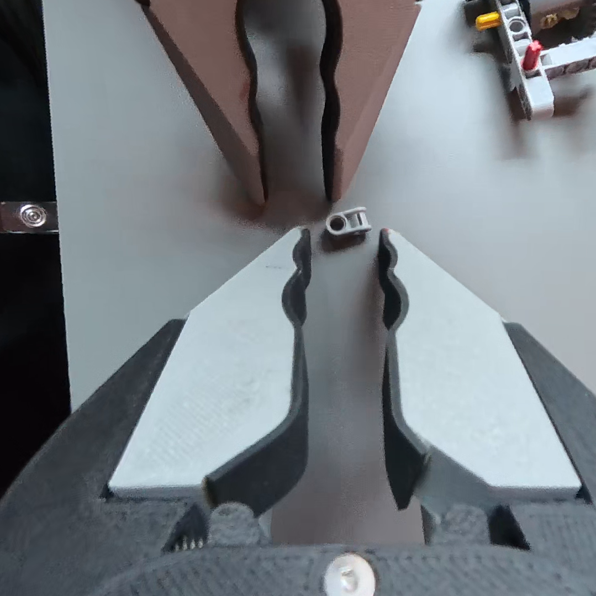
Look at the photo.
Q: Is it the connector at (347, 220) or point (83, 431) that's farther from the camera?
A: The connector at (347, 220).
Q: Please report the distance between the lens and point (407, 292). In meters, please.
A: About 0.102 meters.
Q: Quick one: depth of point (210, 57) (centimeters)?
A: About 11.5 centimeters.
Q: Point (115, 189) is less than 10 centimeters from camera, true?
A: No.
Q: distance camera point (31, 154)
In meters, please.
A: About 0.221 meters.
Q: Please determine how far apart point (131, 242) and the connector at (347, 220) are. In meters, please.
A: About 0.076 meters.
